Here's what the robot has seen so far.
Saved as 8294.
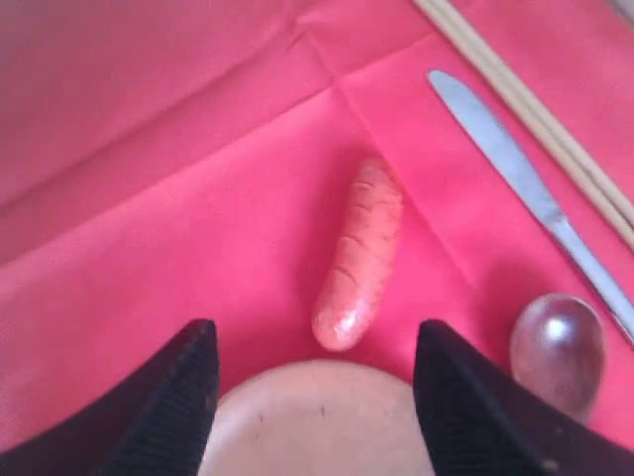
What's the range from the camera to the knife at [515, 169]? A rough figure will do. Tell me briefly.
Depth: 10 inches.
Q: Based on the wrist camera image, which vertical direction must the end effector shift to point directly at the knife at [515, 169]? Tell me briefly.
Up.
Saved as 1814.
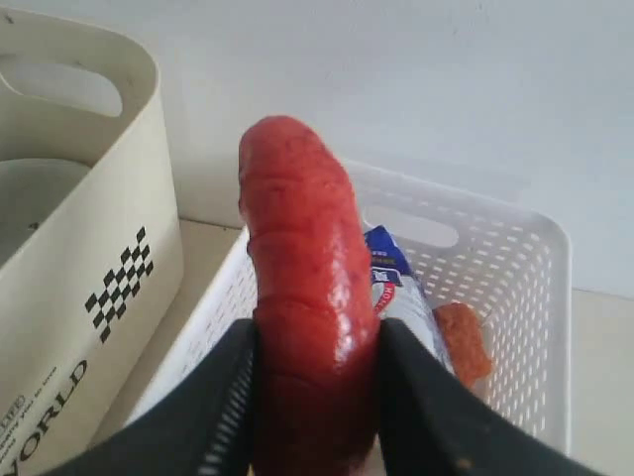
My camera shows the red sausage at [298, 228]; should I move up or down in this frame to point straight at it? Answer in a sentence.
It has to go up to point at the red sausage at [298, 228].
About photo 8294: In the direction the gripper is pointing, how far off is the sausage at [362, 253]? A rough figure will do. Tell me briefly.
The sausage at [362, 253]: 4 inches.
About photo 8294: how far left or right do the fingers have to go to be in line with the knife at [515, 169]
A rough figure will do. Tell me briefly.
4 inches to the right or so.
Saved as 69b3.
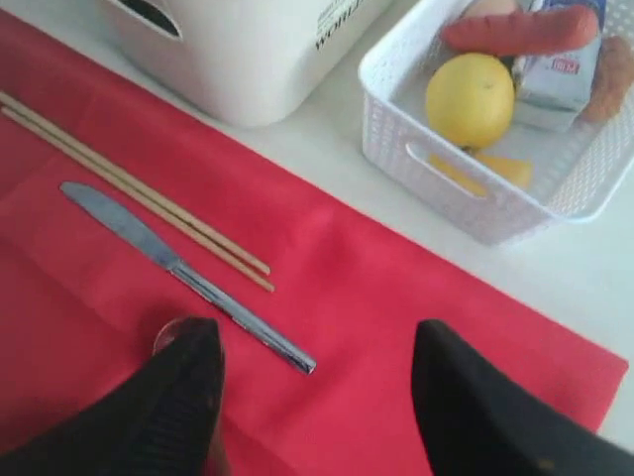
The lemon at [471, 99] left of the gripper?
nope
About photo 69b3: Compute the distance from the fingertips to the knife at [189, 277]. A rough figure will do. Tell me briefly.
Around 8 inches to the knife at [189, 277].
